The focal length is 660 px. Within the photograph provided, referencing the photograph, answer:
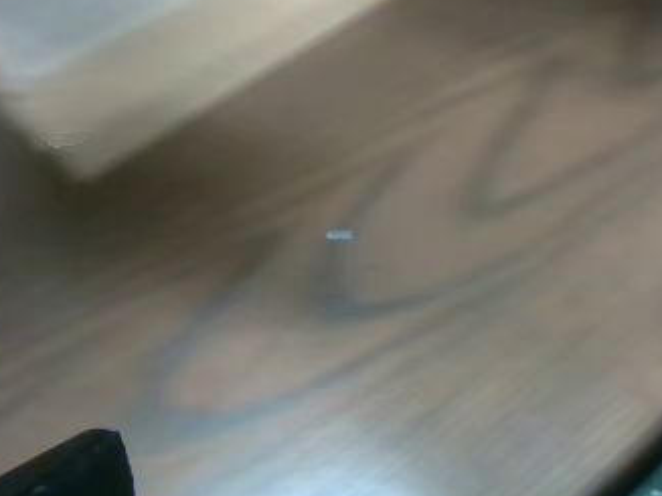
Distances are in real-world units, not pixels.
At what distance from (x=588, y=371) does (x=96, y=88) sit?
266mm

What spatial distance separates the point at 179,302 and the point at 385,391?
0.10 meters

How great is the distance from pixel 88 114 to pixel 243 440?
0.15 m

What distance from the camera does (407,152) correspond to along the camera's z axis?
348 mm

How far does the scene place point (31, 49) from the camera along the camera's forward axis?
0.22 metres

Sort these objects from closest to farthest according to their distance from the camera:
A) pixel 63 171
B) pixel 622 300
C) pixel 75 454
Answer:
1. pixel 75 454
2. pixel 63 171
3. pixel 622 300

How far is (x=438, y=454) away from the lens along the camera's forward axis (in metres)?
0.32

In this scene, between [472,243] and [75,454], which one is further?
[472,243]

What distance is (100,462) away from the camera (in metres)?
0.10

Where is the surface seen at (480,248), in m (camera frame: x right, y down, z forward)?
(0.080, 0.000, 0.342)

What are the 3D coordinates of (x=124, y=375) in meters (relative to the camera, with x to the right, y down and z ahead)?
(-0.089, 0.056, 0.307)

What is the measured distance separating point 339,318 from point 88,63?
0.522ft

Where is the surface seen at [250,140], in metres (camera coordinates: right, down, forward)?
(-0.039, -0.054, 0.338)

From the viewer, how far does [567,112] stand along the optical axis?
1.205 feet

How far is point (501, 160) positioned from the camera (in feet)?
1.16

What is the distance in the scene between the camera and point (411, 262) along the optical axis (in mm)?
335

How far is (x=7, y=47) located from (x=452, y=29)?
234 mm

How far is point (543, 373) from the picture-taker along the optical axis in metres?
0.33

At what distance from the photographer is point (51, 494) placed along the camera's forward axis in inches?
3.45

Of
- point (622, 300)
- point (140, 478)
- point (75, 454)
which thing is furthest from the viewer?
point (622, 300)

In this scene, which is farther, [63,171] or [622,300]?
[622,300]

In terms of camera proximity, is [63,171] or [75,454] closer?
[75,454]

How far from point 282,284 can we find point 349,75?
11.8 centimetres
